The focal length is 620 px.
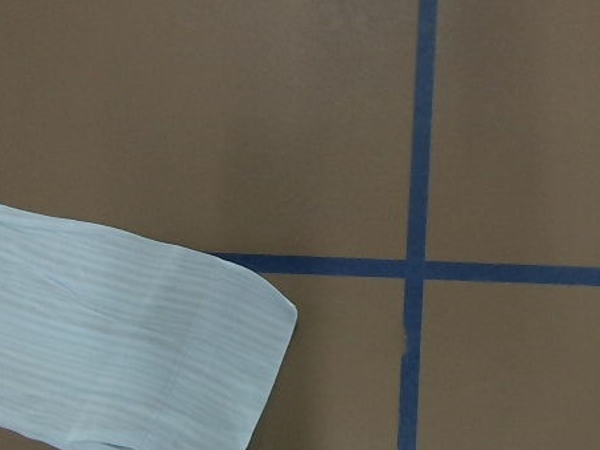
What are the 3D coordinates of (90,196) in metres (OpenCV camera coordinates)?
(-0.119, -0.016, 0.356)

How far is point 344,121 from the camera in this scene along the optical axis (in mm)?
346

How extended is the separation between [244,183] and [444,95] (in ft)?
0.397

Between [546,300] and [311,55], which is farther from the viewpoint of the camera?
[311,55]

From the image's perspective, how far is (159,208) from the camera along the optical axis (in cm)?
35.2

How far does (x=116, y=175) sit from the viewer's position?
0.356 metres

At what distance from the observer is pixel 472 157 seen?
337mm

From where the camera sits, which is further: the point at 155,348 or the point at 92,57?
the point at 92,57

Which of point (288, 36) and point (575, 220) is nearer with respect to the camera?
point (575, 220)

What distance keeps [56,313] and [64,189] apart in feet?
0.231

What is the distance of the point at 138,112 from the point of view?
0.358 meters

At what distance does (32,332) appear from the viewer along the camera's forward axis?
34.9 centimetres

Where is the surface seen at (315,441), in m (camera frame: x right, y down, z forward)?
(0.008, 0.118, 0.330)

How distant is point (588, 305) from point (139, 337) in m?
0.245

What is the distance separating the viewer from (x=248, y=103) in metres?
0.352

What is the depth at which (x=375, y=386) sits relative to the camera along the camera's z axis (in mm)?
330

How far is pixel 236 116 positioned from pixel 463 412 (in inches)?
8.08

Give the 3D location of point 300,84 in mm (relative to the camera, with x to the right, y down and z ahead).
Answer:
(1, -79, 350)

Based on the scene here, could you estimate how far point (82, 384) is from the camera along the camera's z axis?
0.342m

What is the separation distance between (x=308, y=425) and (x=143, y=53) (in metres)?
0.229

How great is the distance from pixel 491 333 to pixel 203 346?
0.515ft
